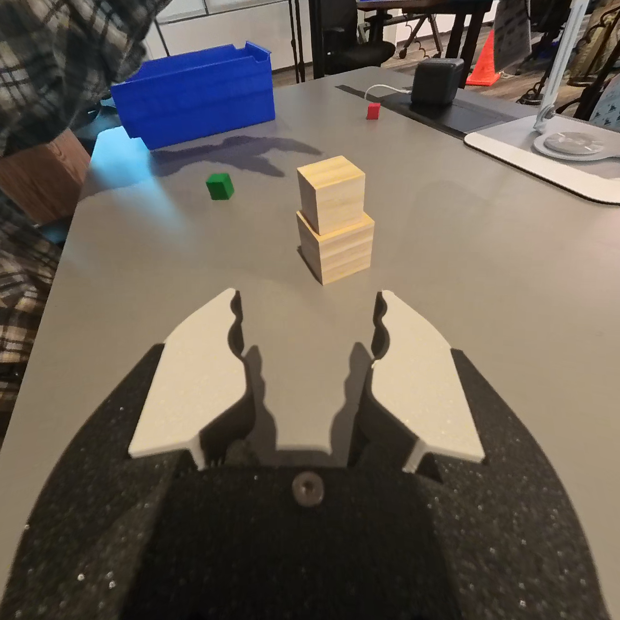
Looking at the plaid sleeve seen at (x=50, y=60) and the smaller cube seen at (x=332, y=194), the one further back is the plaid sleeve.
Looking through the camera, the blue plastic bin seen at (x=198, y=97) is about 47.6cm away.
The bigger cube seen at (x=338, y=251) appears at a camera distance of 22.2cm.
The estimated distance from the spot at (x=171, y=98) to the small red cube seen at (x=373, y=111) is 36.5cm.
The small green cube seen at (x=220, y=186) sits 34.7cm from the camera.
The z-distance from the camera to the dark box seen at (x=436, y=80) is 47.3cm.
